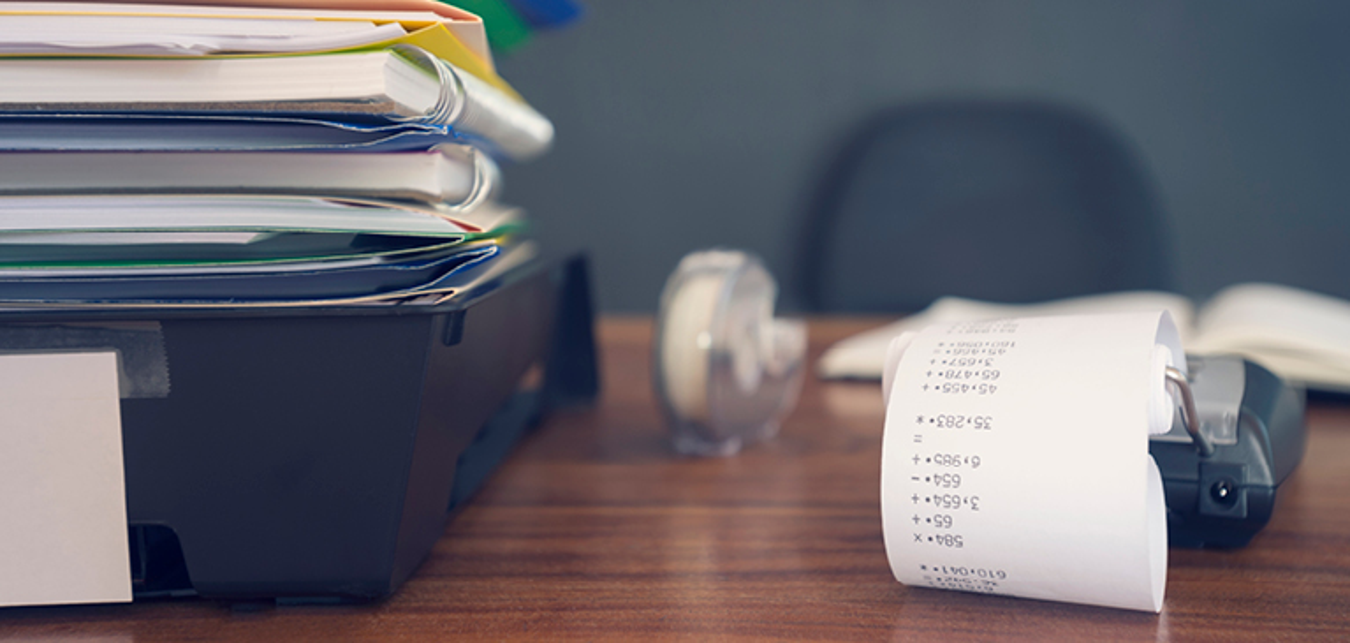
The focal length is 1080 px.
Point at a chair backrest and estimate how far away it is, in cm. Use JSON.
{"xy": [979, 210], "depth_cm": 133.7}
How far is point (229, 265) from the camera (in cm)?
38.5
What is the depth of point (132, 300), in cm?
38.6
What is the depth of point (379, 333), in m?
0.378
